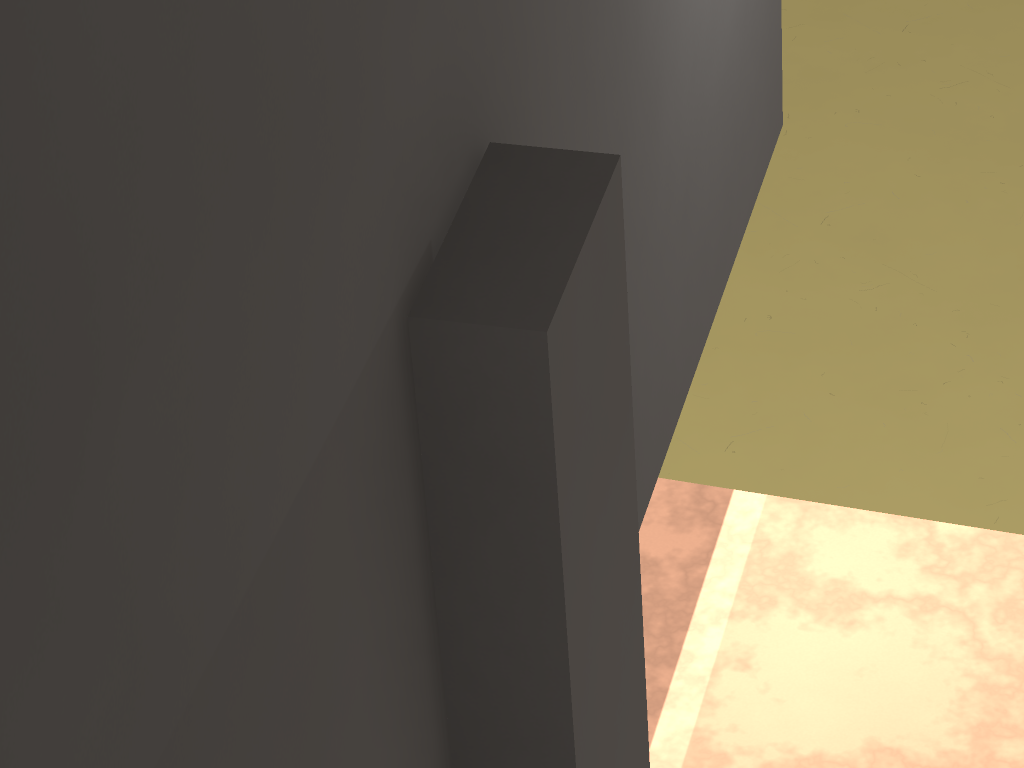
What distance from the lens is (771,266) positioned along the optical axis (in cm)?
232.7

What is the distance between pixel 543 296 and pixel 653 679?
1.134ft

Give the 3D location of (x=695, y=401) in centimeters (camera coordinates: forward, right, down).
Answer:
(221.3, 12.1, 1.2)

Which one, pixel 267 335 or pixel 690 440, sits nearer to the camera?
pixel 267 335

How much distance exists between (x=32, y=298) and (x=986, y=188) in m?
2.012

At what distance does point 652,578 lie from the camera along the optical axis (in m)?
0.947

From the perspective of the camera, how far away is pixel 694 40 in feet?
2.650

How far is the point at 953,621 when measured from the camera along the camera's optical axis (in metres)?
0.926

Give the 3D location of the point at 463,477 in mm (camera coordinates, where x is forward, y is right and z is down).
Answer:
(601, -9, 17)

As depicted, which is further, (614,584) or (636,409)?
(636,409)

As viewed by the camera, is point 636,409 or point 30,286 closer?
point 30,286

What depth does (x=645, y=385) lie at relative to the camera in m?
0.797

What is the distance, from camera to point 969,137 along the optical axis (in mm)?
2438

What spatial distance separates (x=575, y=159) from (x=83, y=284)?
0.196 meters

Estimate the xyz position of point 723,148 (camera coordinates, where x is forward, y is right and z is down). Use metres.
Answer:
(0.860, 0.054, -0.060)

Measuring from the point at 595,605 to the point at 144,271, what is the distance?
0.669 feet

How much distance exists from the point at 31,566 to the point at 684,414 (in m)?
1.783

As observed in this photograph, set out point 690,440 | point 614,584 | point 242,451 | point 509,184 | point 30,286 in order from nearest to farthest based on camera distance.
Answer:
1. point 30,286
2. point 242,451
3. point 509,184
4. point 614,584
5. point 690,440

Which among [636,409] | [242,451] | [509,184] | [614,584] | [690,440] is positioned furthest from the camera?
[690,440]

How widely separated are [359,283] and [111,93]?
124 mm

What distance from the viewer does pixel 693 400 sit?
7.263ft

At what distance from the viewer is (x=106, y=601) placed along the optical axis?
456 mm

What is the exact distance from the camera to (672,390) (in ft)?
2.723
